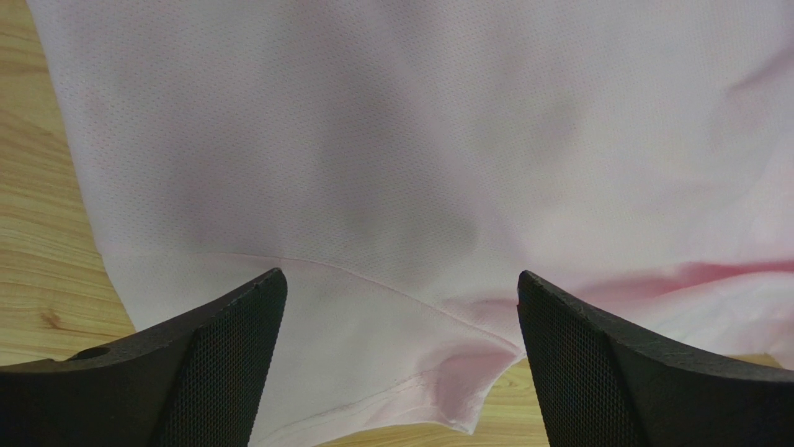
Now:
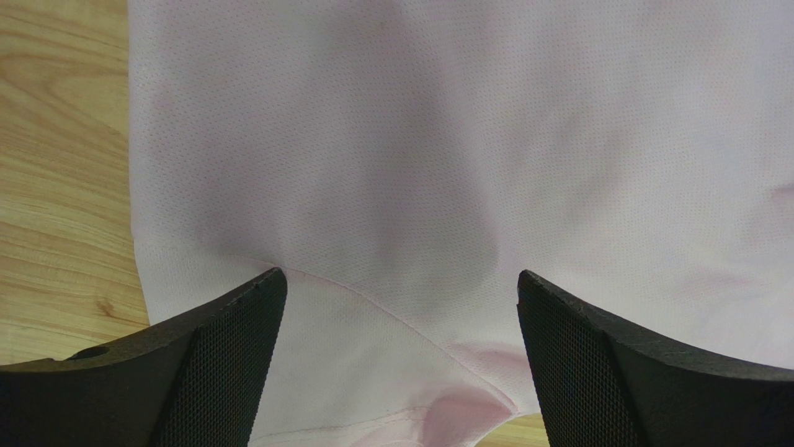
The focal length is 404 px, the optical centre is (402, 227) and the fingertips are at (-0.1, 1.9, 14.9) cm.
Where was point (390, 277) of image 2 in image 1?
[365, 247]
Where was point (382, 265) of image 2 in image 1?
[355, 237]
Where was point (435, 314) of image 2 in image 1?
[420, 278]
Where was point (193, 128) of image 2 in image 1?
[134, 129]
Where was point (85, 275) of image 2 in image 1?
[26, 286]
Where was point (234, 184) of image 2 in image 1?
[189, 182]
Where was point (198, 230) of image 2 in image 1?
[162, 233]
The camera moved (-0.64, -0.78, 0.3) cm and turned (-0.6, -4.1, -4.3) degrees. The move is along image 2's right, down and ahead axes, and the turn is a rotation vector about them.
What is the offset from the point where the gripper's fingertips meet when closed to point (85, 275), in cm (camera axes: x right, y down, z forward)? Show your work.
In image 1: (26, 286)
Lens distortion: small
Without the rotation = (26, 286) rotated by (0.6, 4.1, 4.3) degrees = (74, 253)
Parallax in y = 253 - 275 = -22 px
Pixels from centre = 253 - 227 = 26 px
Depth = (focal length * move down - pixels from centre * move ahead) / parallax = (404 * (-0.78) - 26 * 0.3) / (-22) = (-315.12 - 7.8) / (-22) = -322.92 / (-22) = 14.7 cm
Right of the camera: about -11.7 cm
Down from the camera: about 1.8 cm
Offset = (right, down, depth) - fingertips = (-11.7, 1.8, 14.7) - (-0.1, 1.9, 14.9) = (-11.6, -0.1, -0.2) cm
Would the fingertips close on that exact spot? no
